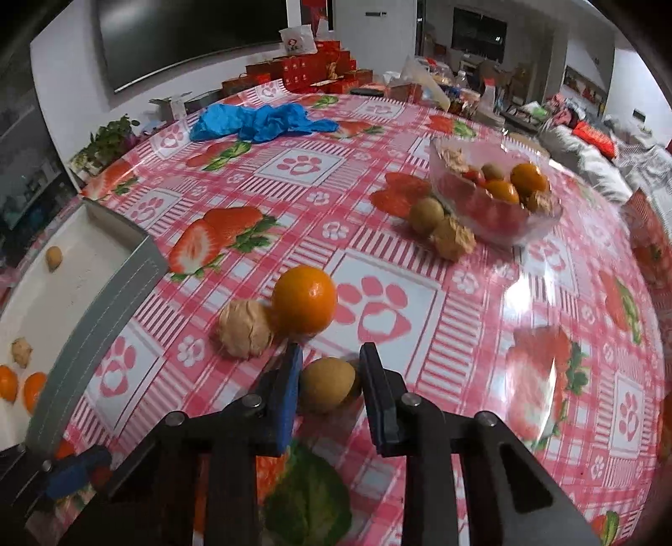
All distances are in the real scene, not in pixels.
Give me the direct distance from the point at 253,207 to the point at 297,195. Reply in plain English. Just about 39 mm.
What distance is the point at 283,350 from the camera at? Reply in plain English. About 133 mm.
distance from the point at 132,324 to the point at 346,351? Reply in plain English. Looks like 149 mm.
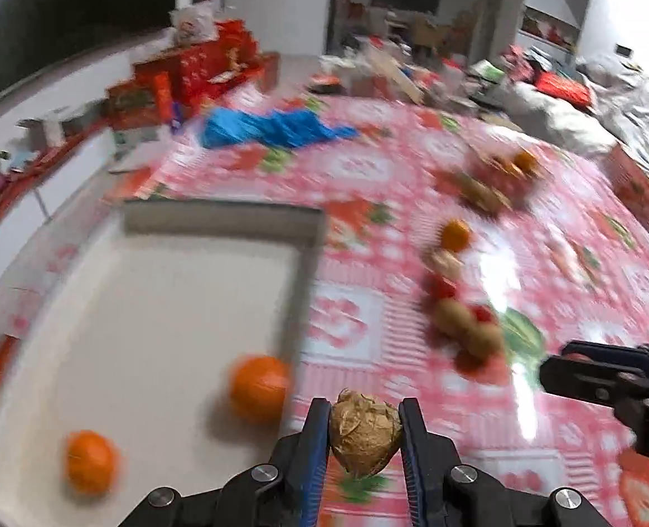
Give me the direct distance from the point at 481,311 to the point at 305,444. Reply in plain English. Just about 189 mm.
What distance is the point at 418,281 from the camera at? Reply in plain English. About 275 mm.
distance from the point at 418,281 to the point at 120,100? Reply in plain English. Looks like 1949 mm.
